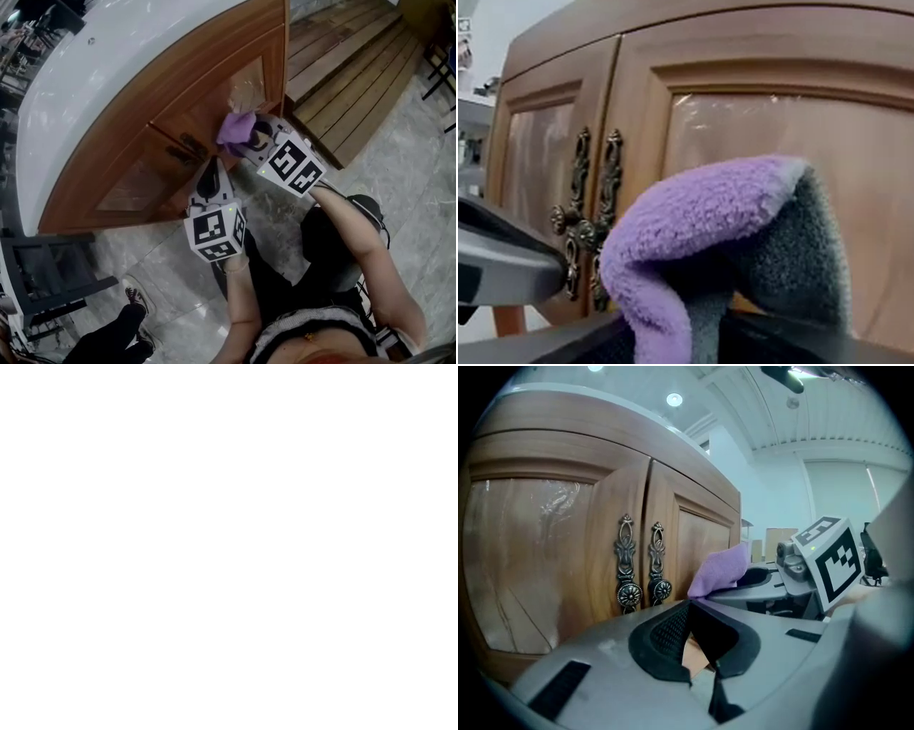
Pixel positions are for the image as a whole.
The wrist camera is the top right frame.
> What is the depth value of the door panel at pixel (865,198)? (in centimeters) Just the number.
8.9
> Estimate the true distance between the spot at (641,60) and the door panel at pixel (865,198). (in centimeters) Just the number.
15.5
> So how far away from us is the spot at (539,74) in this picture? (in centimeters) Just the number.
22.0
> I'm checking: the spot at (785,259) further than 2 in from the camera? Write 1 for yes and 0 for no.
1
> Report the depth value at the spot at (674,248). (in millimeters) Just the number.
68
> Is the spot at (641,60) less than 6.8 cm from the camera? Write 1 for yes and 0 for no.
0
